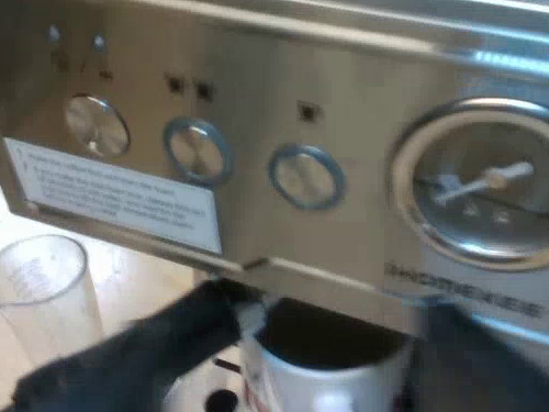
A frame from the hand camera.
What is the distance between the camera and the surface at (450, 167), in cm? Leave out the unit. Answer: 14.9
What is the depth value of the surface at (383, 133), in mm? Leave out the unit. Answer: 148
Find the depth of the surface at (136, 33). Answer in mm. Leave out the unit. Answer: 156
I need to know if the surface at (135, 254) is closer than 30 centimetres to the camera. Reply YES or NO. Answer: NO
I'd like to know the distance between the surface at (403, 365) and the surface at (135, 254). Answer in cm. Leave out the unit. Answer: 27.6
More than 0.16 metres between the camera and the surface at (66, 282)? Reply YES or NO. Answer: YES
